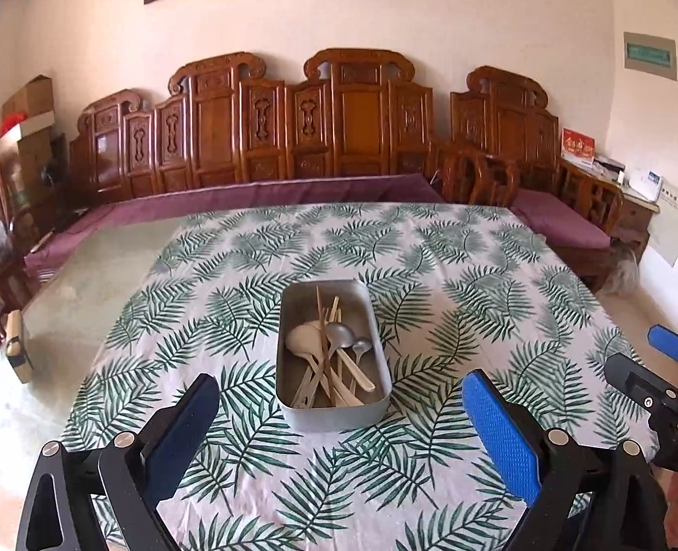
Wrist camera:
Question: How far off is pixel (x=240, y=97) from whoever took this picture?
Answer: 1.225m

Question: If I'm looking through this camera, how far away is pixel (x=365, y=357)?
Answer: 0.391m

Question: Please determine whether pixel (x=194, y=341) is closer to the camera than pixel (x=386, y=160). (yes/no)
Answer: yes

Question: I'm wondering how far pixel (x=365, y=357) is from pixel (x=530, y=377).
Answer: 0.242m

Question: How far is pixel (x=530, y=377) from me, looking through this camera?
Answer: 0.348m

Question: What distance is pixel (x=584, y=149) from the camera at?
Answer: 1.268m

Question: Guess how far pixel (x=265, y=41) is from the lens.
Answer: 1.118m

